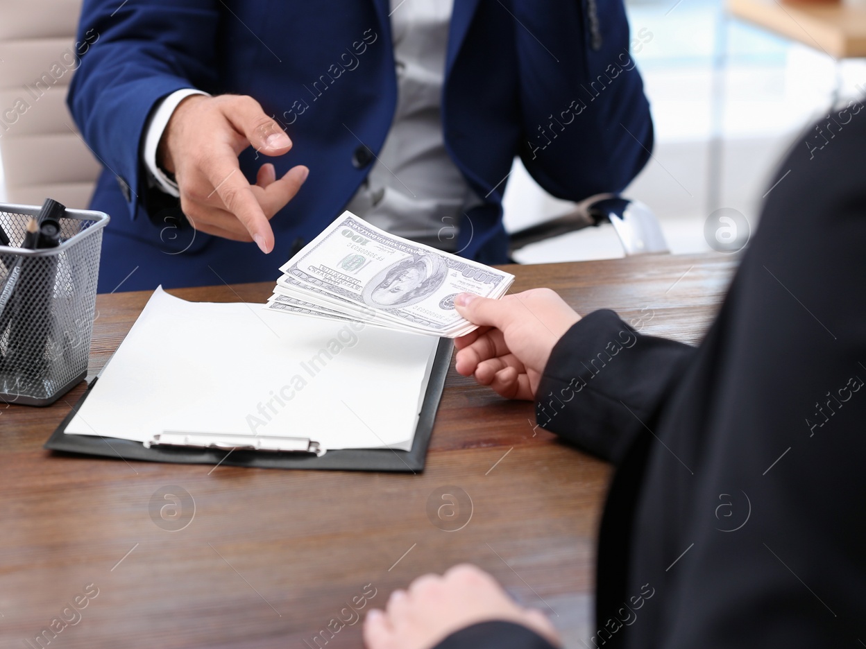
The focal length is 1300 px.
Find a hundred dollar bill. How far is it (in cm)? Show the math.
Position in the image: (388, 279)
Edge pixels: (288, 261), (499, 296)
Span in the image = sqrt((499 - 288)**2 + (296 - 261)**2) = 214 px
Physical span ~ 14.2 cm
Distance from the camera = focal length * physical span / span in the image = 1300 * 14.2 / 214 = 86.3 cm
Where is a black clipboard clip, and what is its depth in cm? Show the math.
Position in the image: (238, 443)
Edge pixels: (144, 443), (325, 449)
Span in the image = sqrt((325 - 144)**2 + (449 - 443)**2) = 181 px
Physical span ~ 10.0 cm
Distance from the camera = focal length * physical span / span in the image = 1300 * 10.0 / 181 = 71.8 cm
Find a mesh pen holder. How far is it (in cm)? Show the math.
Position in the image: (19, 303)
Edge pixels: (3, 203), (35, 405)
Span in the image = sqrt((35 - 3)**2 + (405 - 203)**2) = 205 px
Physical span ~ 12.2 cm
Distance from the camera = focal length * physical span / span in the image = 1300 * 12.2 / 205 = 77.4 cm
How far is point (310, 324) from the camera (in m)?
0.854
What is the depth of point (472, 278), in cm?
86.5
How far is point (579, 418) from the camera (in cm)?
72.4
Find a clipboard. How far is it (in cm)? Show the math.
Position in the image: (268, 445)
Edge pixels: (48, 448), (431, 432)
Span in the image = sqrt((431 - 48)**2 + (448 - 432)**2) = 383 px
Physical span ~ 21.4 cm
Distance from the camera = focal length * physical span / span in the image = 1300 * 21.4 / 383 = 72.6 cm
